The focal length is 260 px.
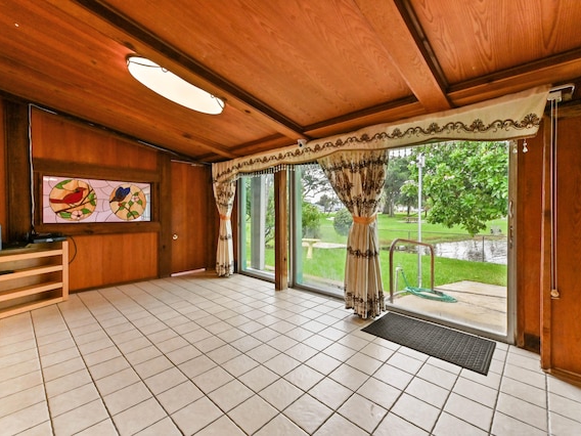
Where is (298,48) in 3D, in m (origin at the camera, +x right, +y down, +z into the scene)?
(0.05, -1.15, 1.76)

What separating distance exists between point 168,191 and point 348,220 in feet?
10.6

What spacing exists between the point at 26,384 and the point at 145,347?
0.73 metres

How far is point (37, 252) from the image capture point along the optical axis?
3.19 meters

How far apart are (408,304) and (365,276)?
782 millimetres

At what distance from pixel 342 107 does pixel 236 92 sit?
1015mm

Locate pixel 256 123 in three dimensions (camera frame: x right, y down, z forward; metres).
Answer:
(-0.41, -1.14, 3.13)

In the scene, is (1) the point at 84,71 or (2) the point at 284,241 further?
(2) the point at 284,241

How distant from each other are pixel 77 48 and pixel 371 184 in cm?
288

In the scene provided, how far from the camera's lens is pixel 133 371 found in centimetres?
195

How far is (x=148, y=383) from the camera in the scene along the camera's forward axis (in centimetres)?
181

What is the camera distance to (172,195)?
4.78 metres

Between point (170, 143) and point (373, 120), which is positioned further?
point (170, 143)

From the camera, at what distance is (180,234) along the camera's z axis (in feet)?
16.2

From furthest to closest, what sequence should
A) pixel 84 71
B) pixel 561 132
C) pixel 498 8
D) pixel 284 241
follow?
1. pixel 284 241
2. pixel 84 71
3. pixel 561 132
4. pixel 498 8

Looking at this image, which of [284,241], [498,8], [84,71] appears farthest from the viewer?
[284,241]

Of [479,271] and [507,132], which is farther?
[479,271]

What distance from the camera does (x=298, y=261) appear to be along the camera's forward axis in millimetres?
4030

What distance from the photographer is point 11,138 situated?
326 cm

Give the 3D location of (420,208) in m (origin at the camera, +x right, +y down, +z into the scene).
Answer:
(1.53, -0.11, 3.00)

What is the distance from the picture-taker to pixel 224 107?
2.84 metres

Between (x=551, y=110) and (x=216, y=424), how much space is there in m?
3.04

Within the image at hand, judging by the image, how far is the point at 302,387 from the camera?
176cm
